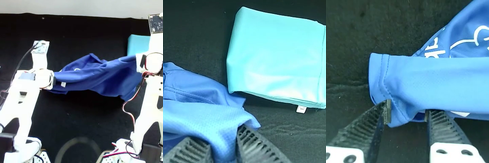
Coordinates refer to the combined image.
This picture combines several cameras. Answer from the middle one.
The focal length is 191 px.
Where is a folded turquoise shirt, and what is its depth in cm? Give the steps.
Pixel: (280, 55)
Edge pixels: (273, 100), (289, 16)
Apparent size = sqrt((289 - 273)^2 + (100 - 16)^2) = 86 px
Real size: about 14.4 cm
Distance from the camera = focal length * real size / apparent size = 191 * 14.4 / 86 = 32.0 cm
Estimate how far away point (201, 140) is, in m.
0.106
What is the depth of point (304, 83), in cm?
30.6
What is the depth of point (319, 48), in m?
0.322
